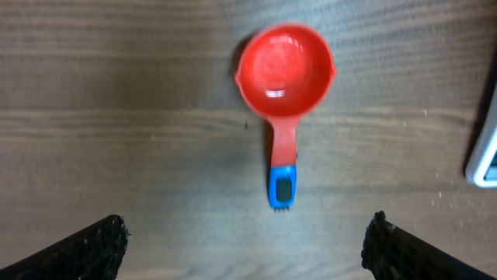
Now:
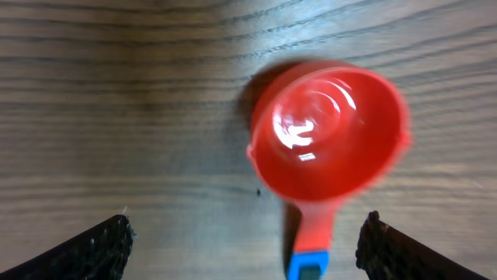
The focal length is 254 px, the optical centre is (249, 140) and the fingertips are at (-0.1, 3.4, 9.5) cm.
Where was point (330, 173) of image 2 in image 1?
[292, 101]
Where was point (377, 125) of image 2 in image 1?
[318, 66]
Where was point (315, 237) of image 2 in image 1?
[284, 151]
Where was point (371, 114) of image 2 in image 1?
[313, 58]
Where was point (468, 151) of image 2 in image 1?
[394, 97]
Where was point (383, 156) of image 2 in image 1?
[324, 85]
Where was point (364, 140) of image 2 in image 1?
[312, 78]
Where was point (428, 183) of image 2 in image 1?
[367, 122]
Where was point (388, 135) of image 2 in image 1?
[325, 71]
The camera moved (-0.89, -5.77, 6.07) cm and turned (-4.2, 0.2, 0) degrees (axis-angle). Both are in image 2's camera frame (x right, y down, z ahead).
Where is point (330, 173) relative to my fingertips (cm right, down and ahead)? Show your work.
Match in image 1: (292, 101)
Lens distortion: small
Corrected for the turn = (292, 101) rotated by (4.2, -0.2, 0) degrees = (292, 82)
Parallax in y = 82 - 173 = -91 px
Pixels from centre = 82 - 140 = -58 px
Depth = (focal length · move down - pixels from centre · move ahead) / parallax = (254 · (-5.77) - (-58) · 6.07) / (-91) = (-1465.58 - (-352.06)) / (-91) = -1113.52 / (-91) = 12.2 cm
Right of the camera = (x - centre x) · depth / focal length = (330 - 249) · 12.2 / 254 = 3.9 cm
Down from the camera = (y - centre y) · depth / focal length = (173 - 140) · 12.2 / 254 = 1.6 cm
Offset = (right, down, depth) - fingertips = (3.9, 1.6, 12.2) - (-0.1, 3.4, 9.5) = (4.0, -1.8, 2.7) cm
Between the fingers? no
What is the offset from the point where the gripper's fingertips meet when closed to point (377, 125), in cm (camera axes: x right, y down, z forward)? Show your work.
Match in image 1: (318, 66)
Lens distortion: small
Corrected for the turn = (318, 66) rotated by (4.2, -0.2, 0) degrees = (319, 45)
Parallax in y = 45 - 125 = -80 px
Pixels from centre = 45 - 140 = -95 px
Depth = (focal length · move down - pixels from centre · move ahead) / parallax = (254 · (-5.77) - (-95) · 6.07) / (-80) = (-1465.58 - (-576.65)) / (-80) = -888.93 / (-80) = 11.1 cm
Right of the camera = (x - centre x) · depth / focal length = (377 - 249) · 11.1 / 254 = 5.6 cm
Down from the camera = (y - centre y) · depth / focal length = (125 - 140) · 11.1 / 254 = -0.7 cm
Offset = (right, down, depth) - fingertips = (5.6, -0.7, 11.1) - (-0.1, 3.4, 9.5) = (5.7, -4.1, 1.6) cm
Between the fingers? no
